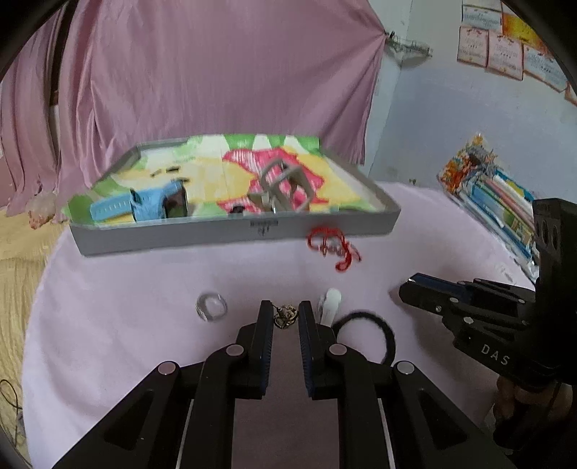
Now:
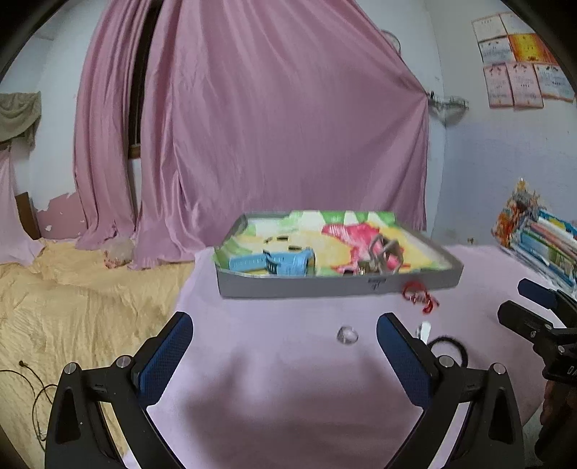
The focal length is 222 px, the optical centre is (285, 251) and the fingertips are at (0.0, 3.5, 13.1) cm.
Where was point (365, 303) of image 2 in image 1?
[250, 254]
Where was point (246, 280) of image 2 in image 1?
[94, 233]
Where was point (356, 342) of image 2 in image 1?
[224, 317]
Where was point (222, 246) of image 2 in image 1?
[91, 190]
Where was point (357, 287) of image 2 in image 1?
[237, 233]
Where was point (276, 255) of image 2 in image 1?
[146, 194]
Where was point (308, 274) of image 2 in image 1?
[170, 216]
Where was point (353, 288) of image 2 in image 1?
[231, 233]
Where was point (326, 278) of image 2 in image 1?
[188, 223]
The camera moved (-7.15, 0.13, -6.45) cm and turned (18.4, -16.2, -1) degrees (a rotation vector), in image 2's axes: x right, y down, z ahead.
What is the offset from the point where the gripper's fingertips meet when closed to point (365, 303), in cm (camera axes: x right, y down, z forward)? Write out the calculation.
Match in image 1: (250, 254)
Lens distortion: too large to triangulate
Depth: about 24.1 cm
Right of the camera: about 9.3 cm
Down from the camera: about 6.0 cm
From the fingertips = (right, down, depth) - fingertips = (9.3, 6.0, 24.1) - (0.0, 3.5, 13.1) = (9.3, 2.5, 11.0) cm
Between the fingers? no
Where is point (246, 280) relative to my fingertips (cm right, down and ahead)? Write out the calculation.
Match in image 1: (94, 233)
Lens distortion: too large to triangulate
Depth: about 23.4 cm
Right of the camera = (x - centre x) * depth / focal length = (246 - 285) * 23.4 / 222 = -4.1 cm
Down from the camera = (y - centre y) * depth / focal length = (280 - 251) * 23.4 / 222 = 3.1 cm
From the fingertips = (right, down, depth) - fingertips = (-4.1, 3.1, 23.4) - (0.0, 3.5, 13.1) = (-4.1, -0.4, 10.3) cm
Between the fingers? no
